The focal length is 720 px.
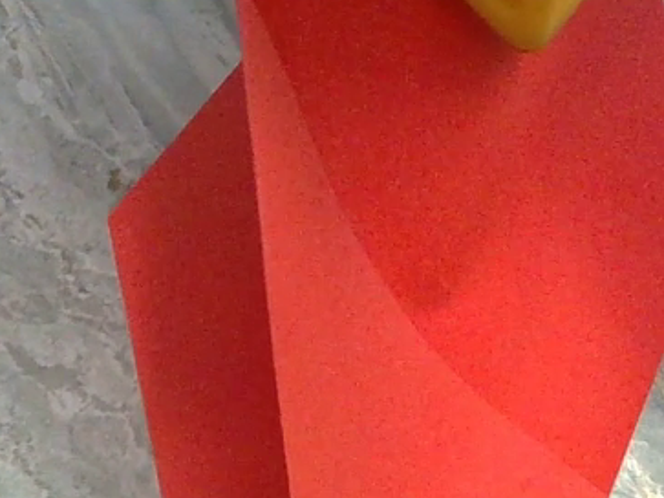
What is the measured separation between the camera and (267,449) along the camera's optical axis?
0.101 m

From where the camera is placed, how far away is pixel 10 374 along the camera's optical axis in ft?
0.365

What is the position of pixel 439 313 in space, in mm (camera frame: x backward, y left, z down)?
(-110, -17, 10)

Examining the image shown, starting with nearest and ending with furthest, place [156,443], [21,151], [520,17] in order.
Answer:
[520,17] → [156,443] → [21,151]

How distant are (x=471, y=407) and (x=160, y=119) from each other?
7.8 centimetres

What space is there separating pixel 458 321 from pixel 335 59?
4.6cm

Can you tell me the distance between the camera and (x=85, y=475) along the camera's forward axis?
10.5 centimetres

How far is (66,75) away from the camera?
0.140 meters

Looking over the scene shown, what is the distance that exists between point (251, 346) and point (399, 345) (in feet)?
0.072

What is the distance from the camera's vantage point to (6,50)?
0.462 ft

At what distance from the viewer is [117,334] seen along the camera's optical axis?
0.383 feet

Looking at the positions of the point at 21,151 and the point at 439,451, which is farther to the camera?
the point at 21,151

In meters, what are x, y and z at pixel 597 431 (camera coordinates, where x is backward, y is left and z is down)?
(-0.116, -0.045, 0.031)

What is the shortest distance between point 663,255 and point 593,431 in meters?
0.038

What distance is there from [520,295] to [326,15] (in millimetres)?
56

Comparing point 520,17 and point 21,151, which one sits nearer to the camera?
point 520,17

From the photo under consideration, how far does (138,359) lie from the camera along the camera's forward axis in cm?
11.5

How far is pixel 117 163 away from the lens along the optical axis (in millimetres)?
132

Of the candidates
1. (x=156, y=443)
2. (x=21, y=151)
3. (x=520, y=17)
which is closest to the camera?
(x=520, y=17)

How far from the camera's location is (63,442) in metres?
0.107

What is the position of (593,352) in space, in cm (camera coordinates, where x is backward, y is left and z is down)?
(-12.0, -4.5, 1.8)

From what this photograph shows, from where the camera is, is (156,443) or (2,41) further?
(2,41)
